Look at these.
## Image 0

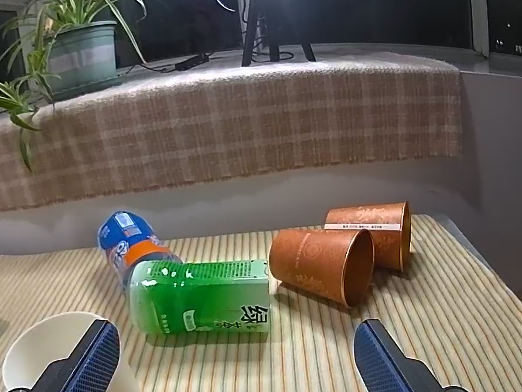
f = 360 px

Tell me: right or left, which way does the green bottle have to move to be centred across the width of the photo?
Right
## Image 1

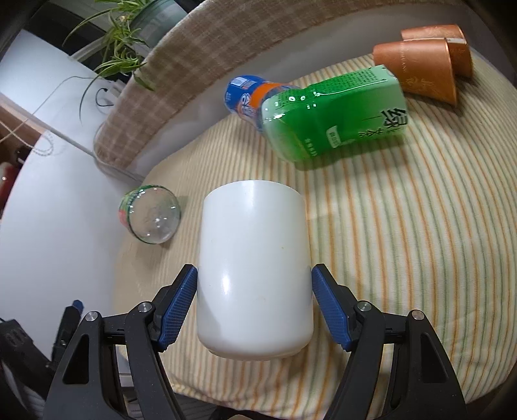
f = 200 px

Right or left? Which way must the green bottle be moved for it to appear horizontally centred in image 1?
Left
